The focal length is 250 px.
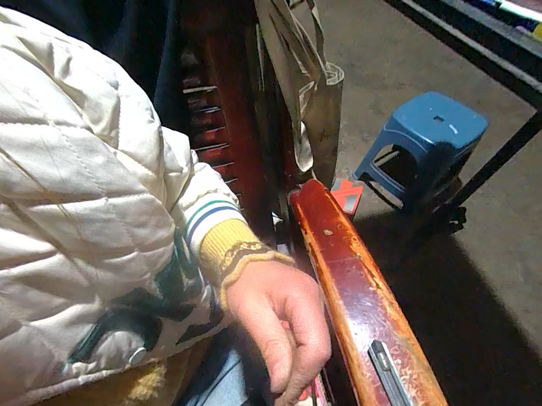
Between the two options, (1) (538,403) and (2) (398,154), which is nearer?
(1) (538,403)

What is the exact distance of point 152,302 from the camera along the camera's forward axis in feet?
0.688

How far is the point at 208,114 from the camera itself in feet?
1.457

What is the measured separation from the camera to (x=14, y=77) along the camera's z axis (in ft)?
0.413

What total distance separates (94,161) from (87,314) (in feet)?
0.364

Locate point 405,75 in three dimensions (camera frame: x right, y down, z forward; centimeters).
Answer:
(83.2, -78.9, 156.5)

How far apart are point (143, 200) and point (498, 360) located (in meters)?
0.965

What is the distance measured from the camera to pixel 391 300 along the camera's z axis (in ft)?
1.042

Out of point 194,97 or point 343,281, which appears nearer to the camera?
point 343,281

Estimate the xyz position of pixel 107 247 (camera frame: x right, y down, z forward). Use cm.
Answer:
(-10.7, 2.9, 16.6)

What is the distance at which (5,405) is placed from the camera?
13.3 centimetres

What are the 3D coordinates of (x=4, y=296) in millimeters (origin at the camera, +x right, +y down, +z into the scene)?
(-149, 52, 142)

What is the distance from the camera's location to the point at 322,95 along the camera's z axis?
1.538 ft

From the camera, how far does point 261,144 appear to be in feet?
1.643

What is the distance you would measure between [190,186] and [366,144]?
3.579ft

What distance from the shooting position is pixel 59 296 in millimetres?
164

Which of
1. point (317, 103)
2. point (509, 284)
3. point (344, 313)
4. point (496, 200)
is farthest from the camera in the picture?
point (496, 200)

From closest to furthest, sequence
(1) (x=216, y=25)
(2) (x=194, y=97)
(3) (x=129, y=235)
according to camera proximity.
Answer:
1. (3) (x=129, y=235)
2. (1) (x=216, y=25)
3. (2) (x=194, y=97)

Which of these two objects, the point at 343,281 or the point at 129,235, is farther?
the point at 343,281

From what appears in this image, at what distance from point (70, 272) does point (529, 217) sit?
55.54 inches

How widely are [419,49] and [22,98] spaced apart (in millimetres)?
1973

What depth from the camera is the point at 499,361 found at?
0.684m

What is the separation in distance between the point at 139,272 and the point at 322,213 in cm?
32.2
